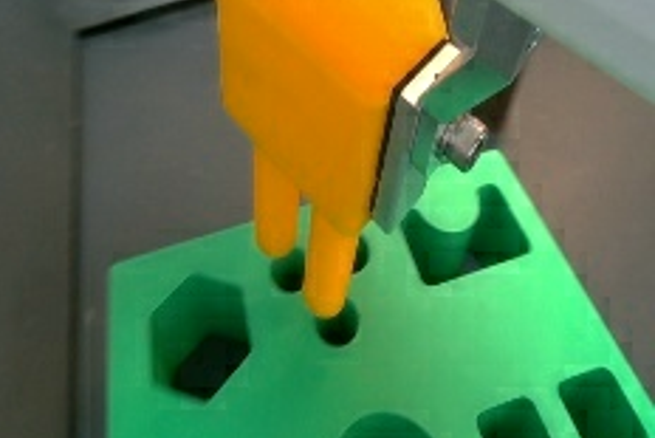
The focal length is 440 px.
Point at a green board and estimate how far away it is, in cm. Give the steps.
Position in the image: (464, 354)
Opposite edges: (111, 360), (622, 360)
Apparent size = 622 - 111 = 511 px
Physical size ~ 23.6 cm
Distance from the camera = focal length * physical size / apparent size = 440 * 23.6 / 511 = 20.3 cm
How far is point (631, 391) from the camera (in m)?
0.190
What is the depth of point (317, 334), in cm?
21.6
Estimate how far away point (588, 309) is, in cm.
21.0
